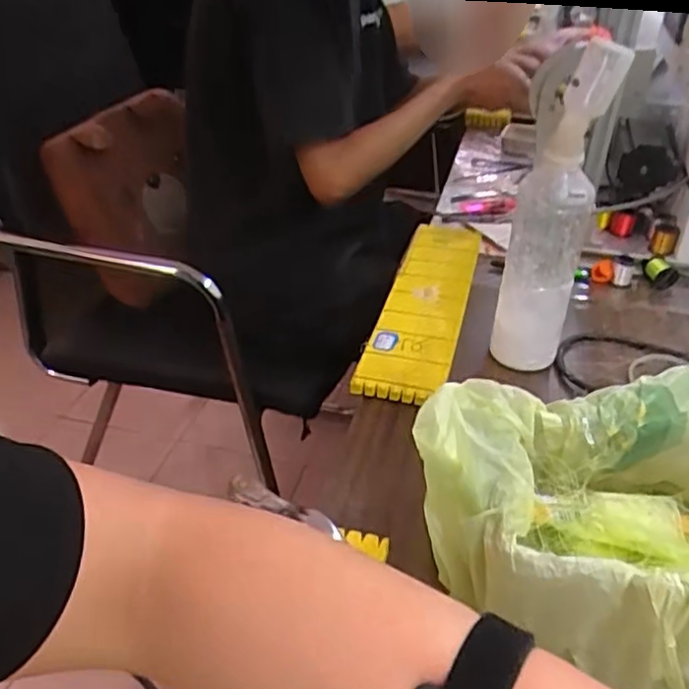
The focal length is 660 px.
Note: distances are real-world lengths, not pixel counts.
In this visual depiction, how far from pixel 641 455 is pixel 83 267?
864 millimetres

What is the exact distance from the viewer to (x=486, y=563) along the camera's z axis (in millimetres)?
360

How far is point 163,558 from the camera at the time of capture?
254 millimetres

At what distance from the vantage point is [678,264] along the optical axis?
0.792m

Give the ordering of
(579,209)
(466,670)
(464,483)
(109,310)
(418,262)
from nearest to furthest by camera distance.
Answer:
1. (466,670)
2. (464,483)
3. (579,209)
4. (418,262)
5. (109,310)

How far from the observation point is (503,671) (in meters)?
0.227

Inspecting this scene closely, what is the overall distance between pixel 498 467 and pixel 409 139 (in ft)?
2.602

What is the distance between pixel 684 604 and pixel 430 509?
14.6 centimetres

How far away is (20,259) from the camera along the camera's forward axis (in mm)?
1059

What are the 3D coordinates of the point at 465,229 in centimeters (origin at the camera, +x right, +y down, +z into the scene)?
(16.2, -15.4, 89.1)

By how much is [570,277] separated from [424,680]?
42.7 centimetres

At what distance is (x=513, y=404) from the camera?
1.413ft

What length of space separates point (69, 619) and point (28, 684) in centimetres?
98.5

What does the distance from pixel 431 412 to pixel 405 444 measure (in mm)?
146

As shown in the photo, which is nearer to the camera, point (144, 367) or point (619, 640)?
point (619, 640)

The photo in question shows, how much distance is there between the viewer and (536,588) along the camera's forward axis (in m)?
0.335

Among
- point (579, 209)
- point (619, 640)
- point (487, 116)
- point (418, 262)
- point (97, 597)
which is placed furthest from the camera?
point (487, 116)

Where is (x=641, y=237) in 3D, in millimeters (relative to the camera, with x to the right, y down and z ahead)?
(384, -138, 859)

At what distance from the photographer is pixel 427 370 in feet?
2.012

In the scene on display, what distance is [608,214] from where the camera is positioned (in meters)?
0.826

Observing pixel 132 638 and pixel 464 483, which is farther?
pixel 464 483

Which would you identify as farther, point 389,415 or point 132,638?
point 389,415

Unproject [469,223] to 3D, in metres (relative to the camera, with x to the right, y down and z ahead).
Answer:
(0.168, -0.163, 0.895)
